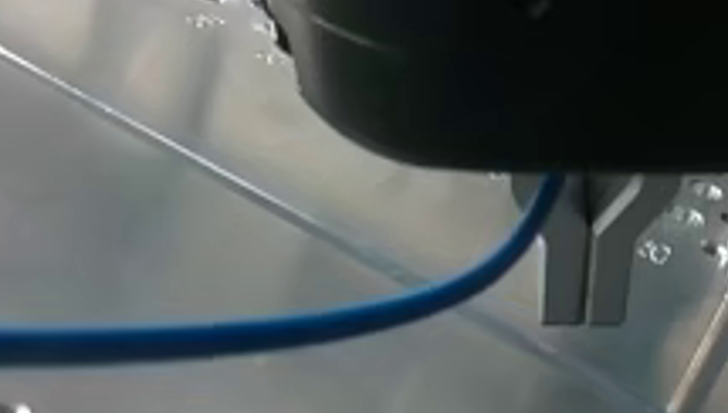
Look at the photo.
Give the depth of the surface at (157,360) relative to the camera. About 145 mm
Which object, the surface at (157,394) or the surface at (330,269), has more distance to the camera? The surface at (330,269)
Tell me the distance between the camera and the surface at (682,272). About 208 mm
